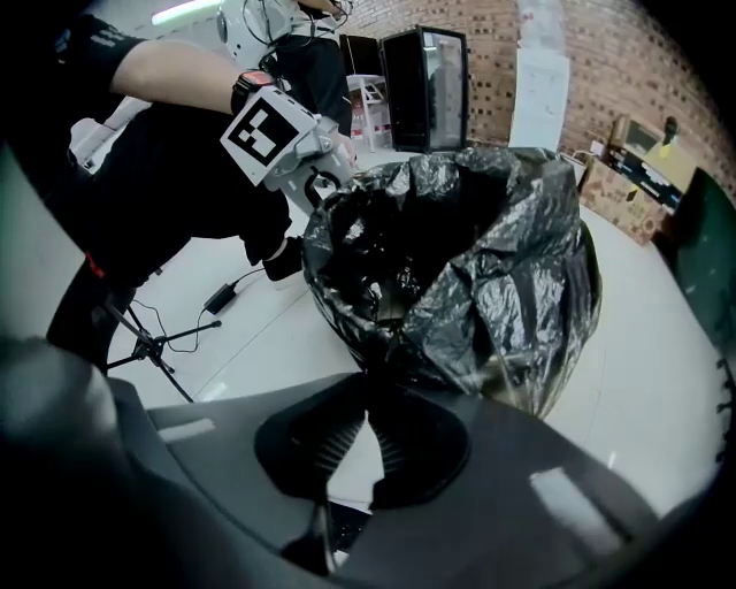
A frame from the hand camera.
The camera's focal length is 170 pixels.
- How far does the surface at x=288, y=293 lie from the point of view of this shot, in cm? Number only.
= 50.7
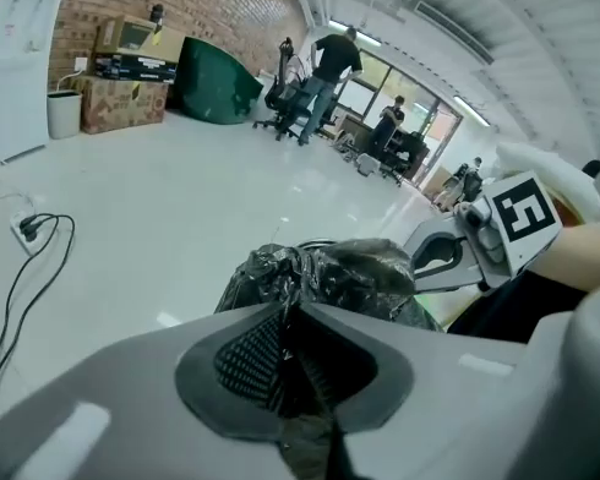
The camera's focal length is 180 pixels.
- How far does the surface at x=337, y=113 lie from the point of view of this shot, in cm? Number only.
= 441.6
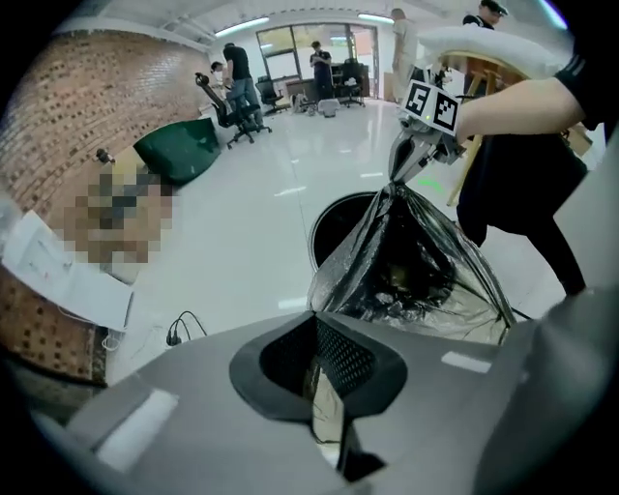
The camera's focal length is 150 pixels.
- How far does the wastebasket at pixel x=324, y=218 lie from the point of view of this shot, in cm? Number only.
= 28.1
